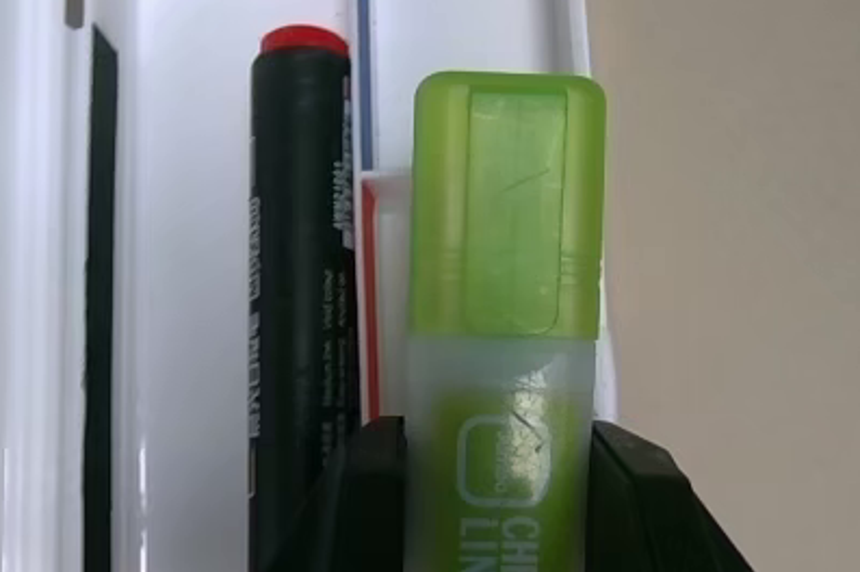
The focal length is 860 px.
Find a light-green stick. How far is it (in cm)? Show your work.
Position in the image: (505, 360)
Edge pixels: (405, 425), (589, 431)
Size in pixels = √((589 - 405)² + (431 - 425)²) = 184 px
True size ≈ 2.3 cm
Depth = focal length · true size / size in pixels = 860 · 2.3 / 184 = 10.7 cm
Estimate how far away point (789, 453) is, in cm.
14.1
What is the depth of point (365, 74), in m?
0.151
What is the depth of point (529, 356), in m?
0.105
